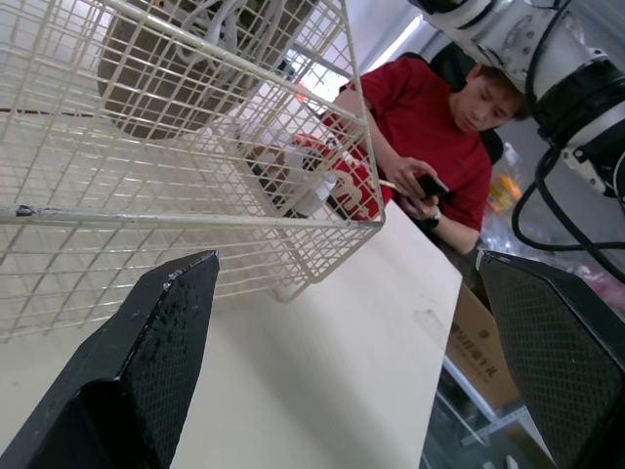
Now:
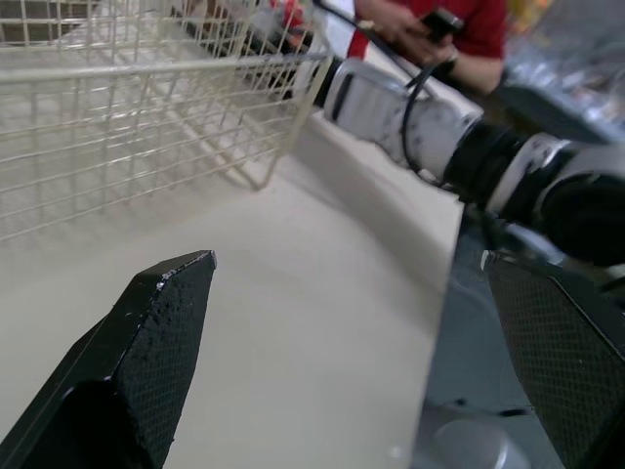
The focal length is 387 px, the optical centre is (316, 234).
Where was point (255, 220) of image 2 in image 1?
[279, 337]
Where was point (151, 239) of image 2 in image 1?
hidden
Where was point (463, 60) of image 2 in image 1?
[445, 221]
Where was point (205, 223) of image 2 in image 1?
[241, 330]
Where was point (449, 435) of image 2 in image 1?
out of view
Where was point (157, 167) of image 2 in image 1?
hidden
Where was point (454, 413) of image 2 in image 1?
out of view
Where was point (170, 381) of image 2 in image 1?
on the gripper
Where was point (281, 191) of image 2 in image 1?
[303, 314]
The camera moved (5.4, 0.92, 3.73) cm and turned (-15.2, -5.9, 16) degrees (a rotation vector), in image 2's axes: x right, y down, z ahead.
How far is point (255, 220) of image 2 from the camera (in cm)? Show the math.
Same point in image 1: (279, 337)
Lens distortion: small
With the camera's turn undone = (279, 337) rotated by (15.2, 5.9, -16) degrees = (334, 234)
Shift in x = 334 - 255 = 79 px
Pixels from centre = 334 - 316 = 18 px
Depth = (focal length × move right - pixels from centre × move ahead) / shift = (387 × 5.4 - 18 × 3.73) / 79 = (2089.8 - 67.14) / 79 = 2022.66 / 79 = 25.6 cm
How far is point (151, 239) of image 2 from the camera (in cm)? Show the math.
Same point in image 1: hidden, so can't triangulate
Depth by eye ≈ 20.9 cm
